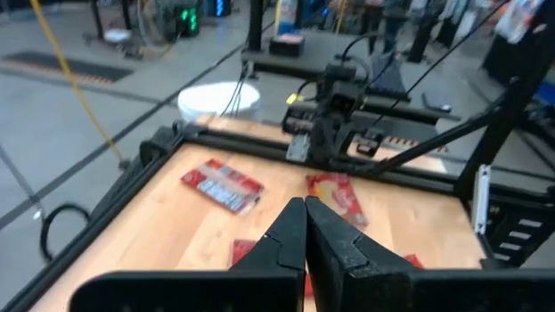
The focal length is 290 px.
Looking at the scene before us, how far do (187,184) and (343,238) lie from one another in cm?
61.0

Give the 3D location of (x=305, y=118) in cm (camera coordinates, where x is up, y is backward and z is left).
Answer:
(6.9, -52.7, -5.0)

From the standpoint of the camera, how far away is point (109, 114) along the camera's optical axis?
8.187 feet

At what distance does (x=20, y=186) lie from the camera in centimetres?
170.3

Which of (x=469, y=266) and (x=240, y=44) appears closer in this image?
(x=469, y=266)

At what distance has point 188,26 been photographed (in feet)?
14.807

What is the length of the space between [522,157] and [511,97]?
2703mm

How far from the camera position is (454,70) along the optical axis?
4371 millimetres

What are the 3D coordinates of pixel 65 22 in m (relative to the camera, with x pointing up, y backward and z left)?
(2.087, -4.529, 3.322)

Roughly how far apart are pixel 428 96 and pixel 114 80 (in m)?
3.107

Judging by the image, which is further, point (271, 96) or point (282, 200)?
point (271, 96)

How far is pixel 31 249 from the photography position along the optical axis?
138.9 cm

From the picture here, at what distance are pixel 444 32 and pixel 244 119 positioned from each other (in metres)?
4.895

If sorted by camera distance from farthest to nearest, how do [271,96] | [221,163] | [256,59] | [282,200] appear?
[271,96] > [256,59] > [221,163] > [282,200]

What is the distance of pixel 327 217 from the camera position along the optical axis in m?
0.083

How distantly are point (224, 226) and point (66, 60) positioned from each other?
388.5 centimetres

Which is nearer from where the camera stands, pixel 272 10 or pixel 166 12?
pixel 272 10

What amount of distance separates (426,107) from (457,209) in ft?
1.386

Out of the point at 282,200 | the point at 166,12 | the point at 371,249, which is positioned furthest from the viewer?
the point at 166,12

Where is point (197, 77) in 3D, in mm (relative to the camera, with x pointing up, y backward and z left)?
(915, -3365, 930)

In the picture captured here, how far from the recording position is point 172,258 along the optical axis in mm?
488

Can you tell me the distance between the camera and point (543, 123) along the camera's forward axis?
289.0 cm

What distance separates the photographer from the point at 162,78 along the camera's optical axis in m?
3.217
